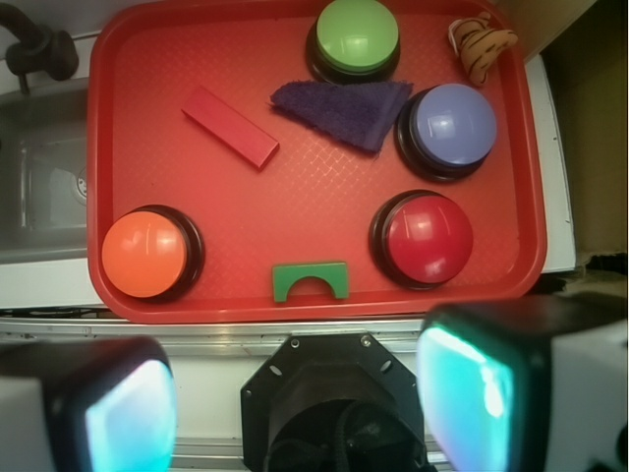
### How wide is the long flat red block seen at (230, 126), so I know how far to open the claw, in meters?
0.031 meters

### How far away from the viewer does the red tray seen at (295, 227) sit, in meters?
0.295 meters

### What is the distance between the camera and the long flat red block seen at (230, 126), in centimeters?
28.9 centimeters

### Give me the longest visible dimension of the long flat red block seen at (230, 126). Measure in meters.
0.095 meters

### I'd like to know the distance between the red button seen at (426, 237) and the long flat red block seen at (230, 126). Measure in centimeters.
19.6 centimeters

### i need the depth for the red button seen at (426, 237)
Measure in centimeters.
26.7 centimeters

